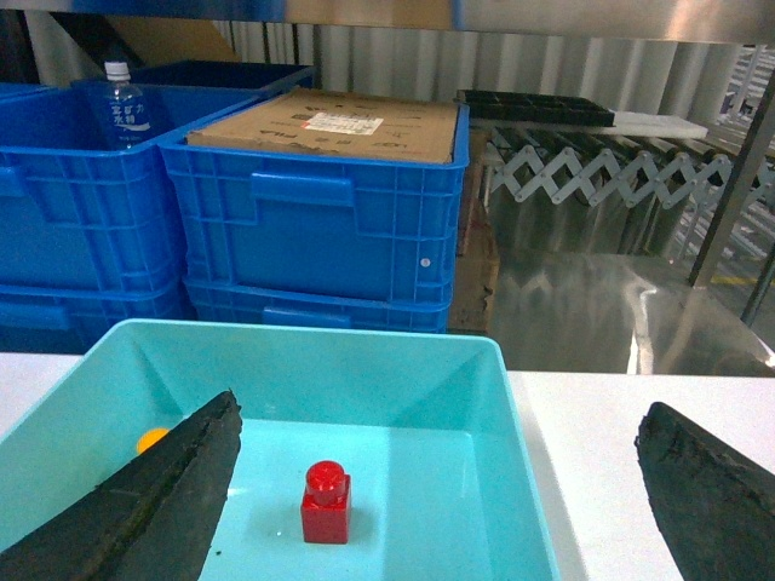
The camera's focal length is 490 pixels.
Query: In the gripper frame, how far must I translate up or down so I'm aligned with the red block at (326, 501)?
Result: You need 20.7 cm down.
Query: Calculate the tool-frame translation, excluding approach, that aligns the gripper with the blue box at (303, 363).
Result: To center the blue box at (303, 363) on the tool axis, the gripper moves 9.0 cm to the left and 18.2 cm down.
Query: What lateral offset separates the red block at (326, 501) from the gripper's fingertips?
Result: Roughly 5.6 cm to the left for the red block at (326, 501).
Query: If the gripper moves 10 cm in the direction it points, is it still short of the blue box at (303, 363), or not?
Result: yes
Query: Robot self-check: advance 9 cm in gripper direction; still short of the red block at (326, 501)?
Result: yes
